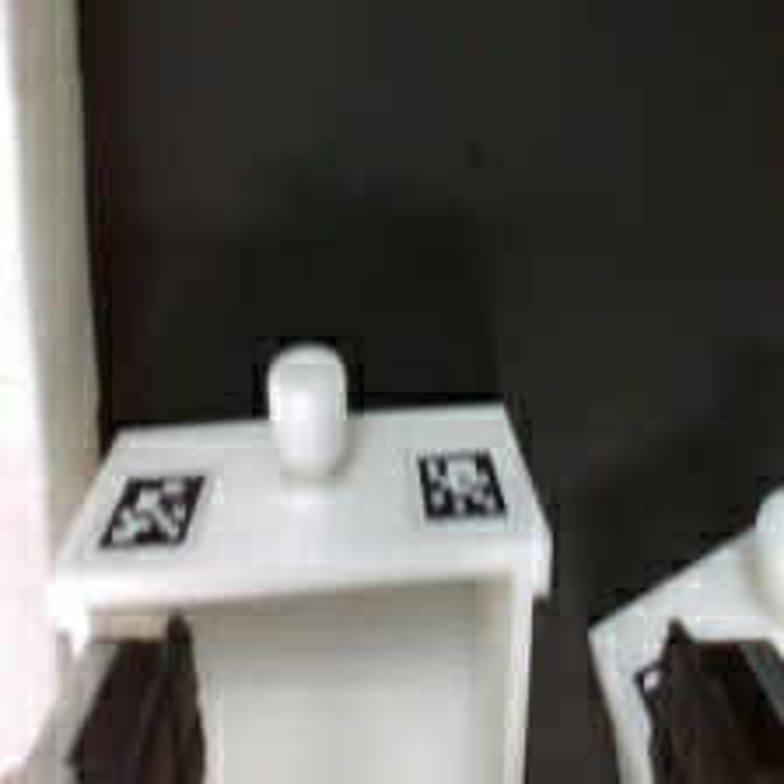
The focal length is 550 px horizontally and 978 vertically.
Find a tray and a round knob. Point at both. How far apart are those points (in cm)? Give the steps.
Tray: pixel (316, 579), depth ~ 12.6 cm
Round knob: pixel (309, 404), depth ~ 13.3 cm
Offset in the image plane ~ 2.2 cm
Depth offset = 13.3 - 12.6 = 0.7 cm
Total distance = sqrt(offset in the image plane**2 + depth offset**2) = sqrt(2.2**2 + 0.7**2) = 2.3 cm
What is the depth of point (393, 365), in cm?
16.4
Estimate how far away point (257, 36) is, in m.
0.142
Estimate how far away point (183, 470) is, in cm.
14.8
